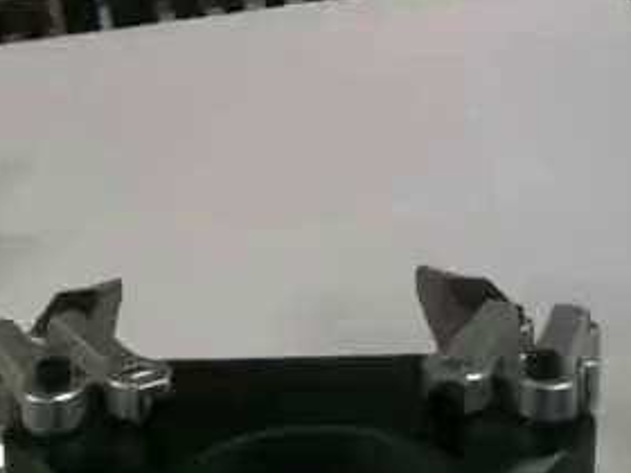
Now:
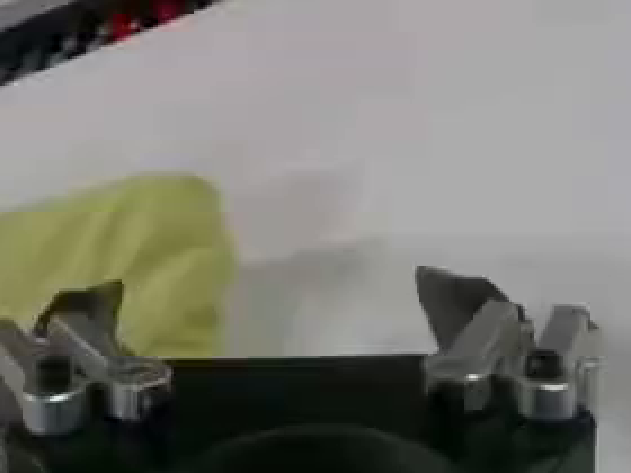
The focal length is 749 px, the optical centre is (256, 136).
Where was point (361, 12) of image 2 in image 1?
[73, 81]
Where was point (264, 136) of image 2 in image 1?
out of view
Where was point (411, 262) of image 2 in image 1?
[21, 266]
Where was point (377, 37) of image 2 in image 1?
[75, 102]
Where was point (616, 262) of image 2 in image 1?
[151, 280]
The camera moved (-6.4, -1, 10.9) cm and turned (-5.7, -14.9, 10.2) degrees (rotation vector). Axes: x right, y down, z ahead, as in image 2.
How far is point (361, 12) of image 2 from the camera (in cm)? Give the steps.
In image 1: (73, 81)
Lens distortion: small
Without the rotation = (73, 81) rotated by (5.7, 14.9, -10.2) degrees = (256, 24)
Parallax in x = 256 - 361 = -105 px
Pixels from centre = 256 - 256 = 0 px
Depth = (focal length · move right - pixels from centre · move ahead) / parallax = (749 · (-6.4) - 0 · 10.9) / (-105) = (-4793.6 - 0) / (-105) = -4793.6 / (-105) = 45.7 cm
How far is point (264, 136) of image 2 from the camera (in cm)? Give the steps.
In image 1: out of view, so can't triangulate
Depth by eye ≈ 38.3 cm
